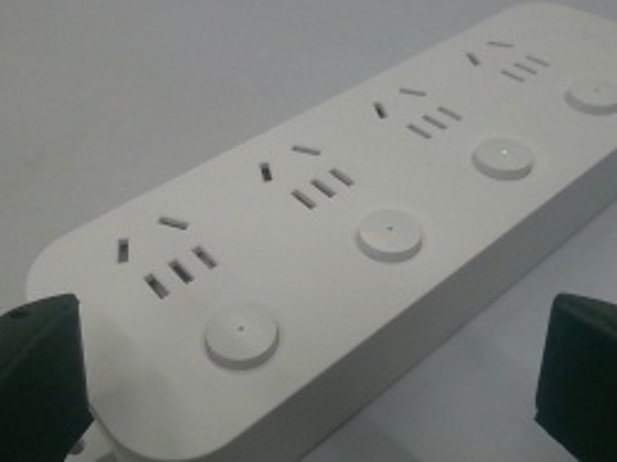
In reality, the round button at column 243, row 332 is 0.6 inches wide.
